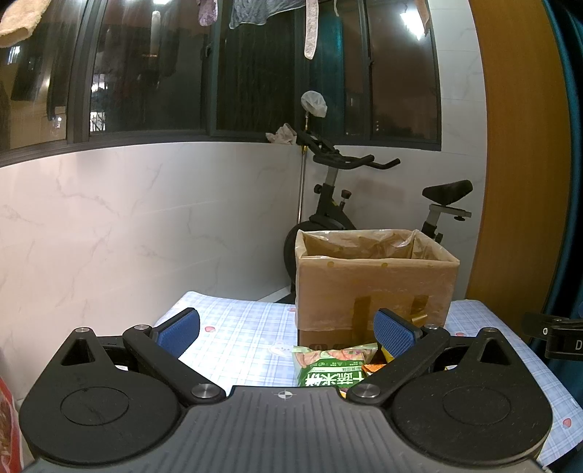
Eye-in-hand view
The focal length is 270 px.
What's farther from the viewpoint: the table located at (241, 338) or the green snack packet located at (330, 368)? the table
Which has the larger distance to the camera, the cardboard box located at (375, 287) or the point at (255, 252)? the point at (255, 252)
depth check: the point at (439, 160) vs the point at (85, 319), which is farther the point at (439, 160)
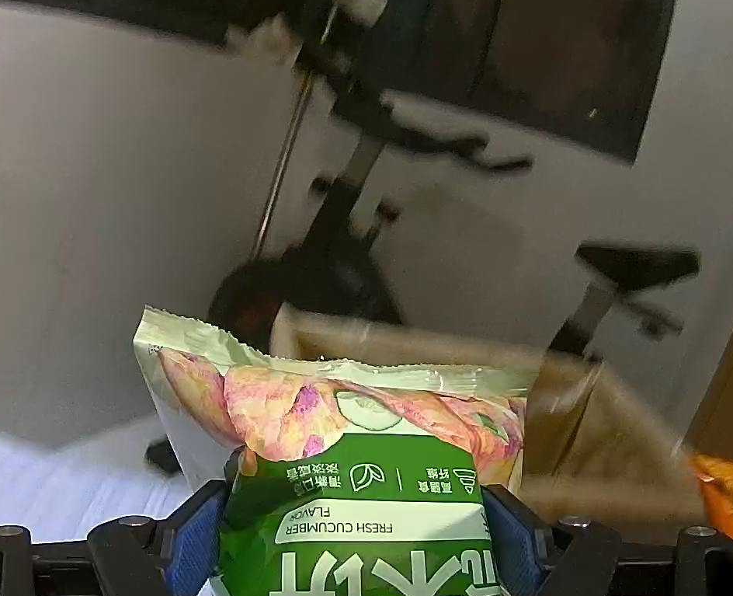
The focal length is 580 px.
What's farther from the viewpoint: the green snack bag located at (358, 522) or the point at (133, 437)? the point at (133, 437)
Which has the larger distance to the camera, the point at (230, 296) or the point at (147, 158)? the point at (230, 296)
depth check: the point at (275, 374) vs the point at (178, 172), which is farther the point at (178, 172)
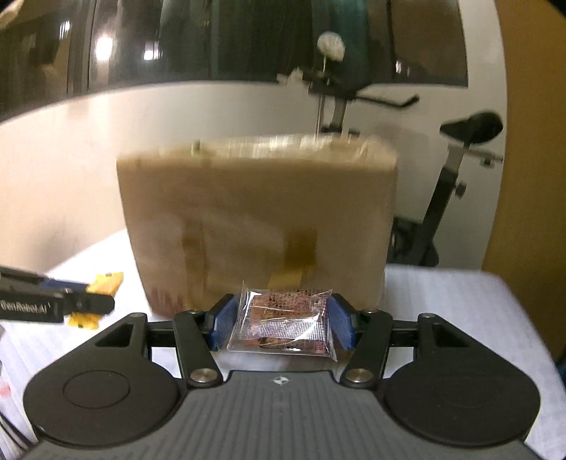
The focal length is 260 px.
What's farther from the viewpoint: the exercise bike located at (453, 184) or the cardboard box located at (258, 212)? the exercise bike
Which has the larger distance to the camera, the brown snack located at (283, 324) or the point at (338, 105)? the point at (338, 105)
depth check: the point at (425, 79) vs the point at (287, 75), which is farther the point at (287, 75)
